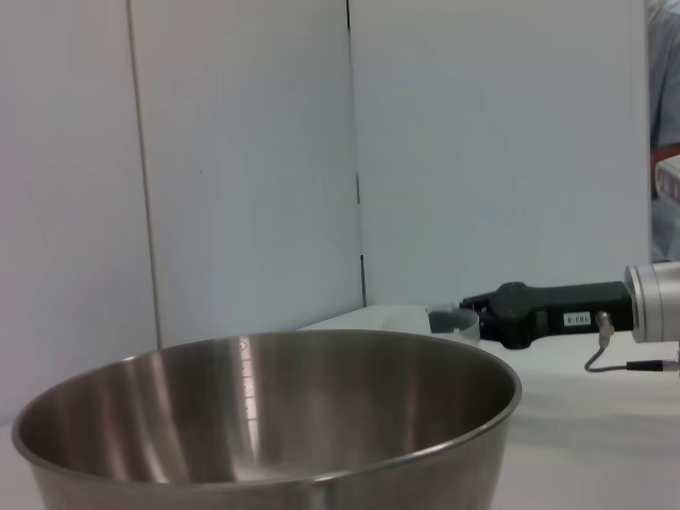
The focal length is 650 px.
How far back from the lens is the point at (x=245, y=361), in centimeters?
37.6 centimetres
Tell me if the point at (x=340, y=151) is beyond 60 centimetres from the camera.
yes
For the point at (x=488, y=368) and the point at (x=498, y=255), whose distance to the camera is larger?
the point at (x=498, y=255)
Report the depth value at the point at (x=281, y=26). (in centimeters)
83.8 centimetres
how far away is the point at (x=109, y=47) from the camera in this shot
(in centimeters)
63.2 centimetres
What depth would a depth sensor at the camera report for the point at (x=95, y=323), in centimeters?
61.6 centimetres
